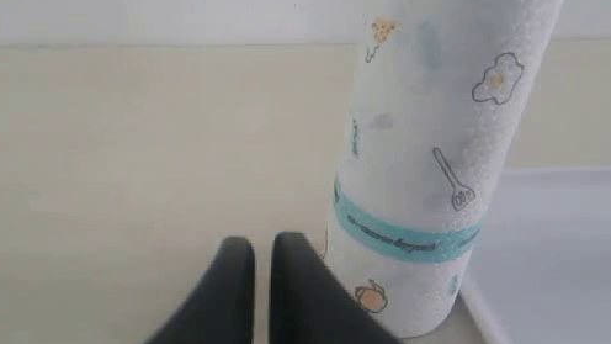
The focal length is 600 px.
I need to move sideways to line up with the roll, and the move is 79 mm to the right.
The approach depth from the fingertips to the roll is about 149 mm.
